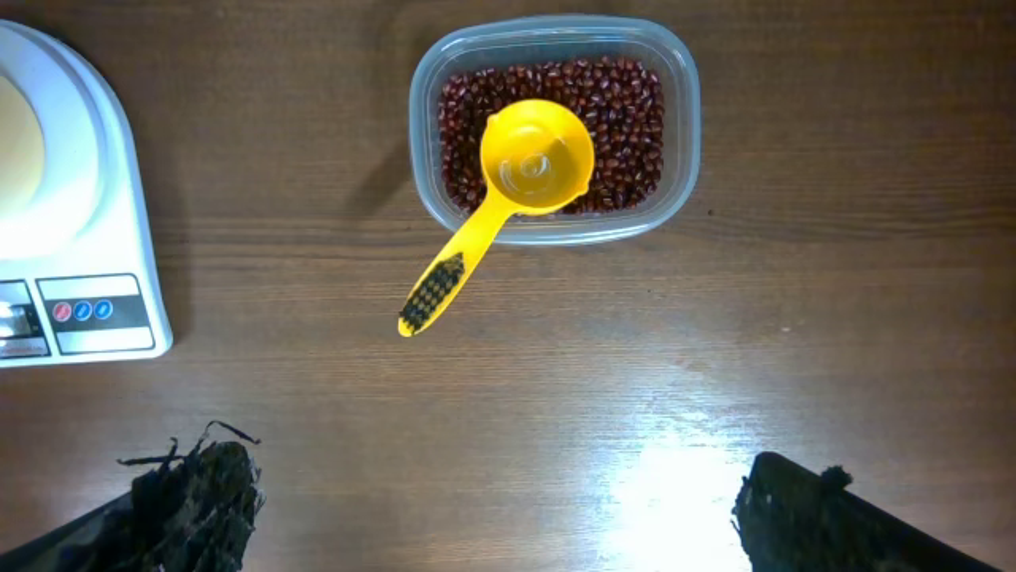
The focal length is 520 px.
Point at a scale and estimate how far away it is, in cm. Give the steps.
Location: (83, 312)
Opposite edges: (85, 61), (85, 361)
Apparent size = 361 - 61 = 300 px
True size: about 20.1 cm
Distance = focal length * true size / apparent size = 520 * 20.1 / 300 = 34.8 cm
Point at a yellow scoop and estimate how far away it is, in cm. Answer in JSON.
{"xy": [537, 142], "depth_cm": 29.6}
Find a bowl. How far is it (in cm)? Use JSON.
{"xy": [527, 40], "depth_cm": 28.0}
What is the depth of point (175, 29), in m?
0.340
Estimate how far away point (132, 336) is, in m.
0.355
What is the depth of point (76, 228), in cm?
32.8
